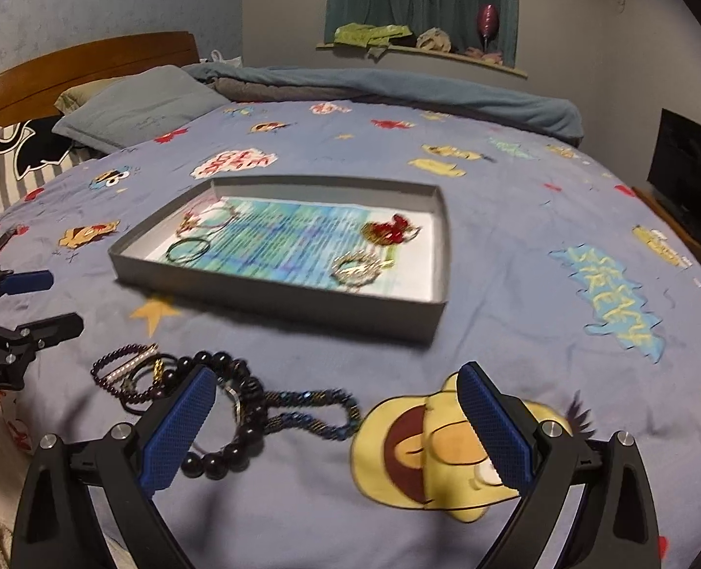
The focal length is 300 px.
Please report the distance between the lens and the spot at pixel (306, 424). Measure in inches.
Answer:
6.0 in
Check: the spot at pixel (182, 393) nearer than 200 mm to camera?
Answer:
yes
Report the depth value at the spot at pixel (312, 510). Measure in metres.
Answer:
0.120 m
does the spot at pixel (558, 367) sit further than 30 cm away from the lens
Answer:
no
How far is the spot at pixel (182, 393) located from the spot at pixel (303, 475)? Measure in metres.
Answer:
0.090 m
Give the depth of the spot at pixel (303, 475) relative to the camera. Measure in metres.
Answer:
0.134 m
